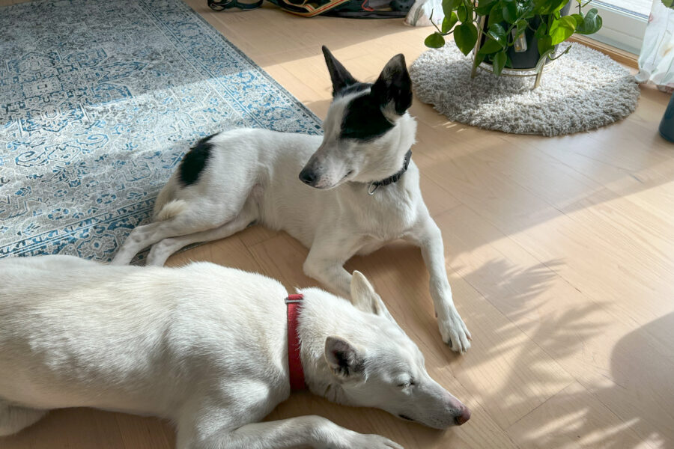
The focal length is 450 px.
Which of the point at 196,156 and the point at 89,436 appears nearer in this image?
the point at 89,436

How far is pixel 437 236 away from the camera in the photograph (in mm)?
1649

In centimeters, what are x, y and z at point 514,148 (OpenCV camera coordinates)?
(91, -39, 230)

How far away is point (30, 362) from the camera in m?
1.04

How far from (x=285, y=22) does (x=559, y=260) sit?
9.81 feet

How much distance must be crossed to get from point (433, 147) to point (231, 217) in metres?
1.13

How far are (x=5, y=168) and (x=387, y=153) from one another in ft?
6.10

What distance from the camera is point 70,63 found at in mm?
3016

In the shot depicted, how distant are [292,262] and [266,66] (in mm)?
1781

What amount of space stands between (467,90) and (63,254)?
2.27 meters

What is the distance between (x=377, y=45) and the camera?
10.9ft

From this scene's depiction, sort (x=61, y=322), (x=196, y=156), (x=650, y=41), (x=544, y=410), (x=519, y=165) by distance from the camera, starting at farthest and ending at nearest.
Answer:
1. (x=650, y=41)
2. (x=519, y=165)
3. (x=196, y=156)
4. (x=544, y=410)
5. (x=61, y=322)

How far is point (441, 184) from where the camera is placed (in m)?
2.08

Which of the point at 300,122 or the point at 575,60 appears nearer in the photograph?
the point at 300,122

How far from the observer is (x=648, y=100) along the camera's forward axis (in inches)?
103

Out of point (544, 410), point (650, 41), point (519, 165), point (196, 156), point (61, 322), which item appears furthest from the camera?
point (650, 41)

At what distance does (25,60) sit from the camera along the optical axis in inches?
119

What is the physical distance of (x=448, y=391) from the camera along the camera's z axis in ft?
4.25

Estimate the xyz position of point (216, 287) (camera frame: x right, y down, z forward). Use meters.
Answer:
(-0.33, 0.17, 1.21)

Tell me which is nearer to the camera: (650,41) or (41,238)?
(41,238)

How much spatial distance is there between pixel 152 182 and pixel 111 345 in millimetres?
1140

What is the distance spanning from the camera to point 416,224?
1.61 meters

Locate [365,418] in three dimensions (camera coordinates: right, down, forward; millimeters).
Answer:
(81, 544, 1252)
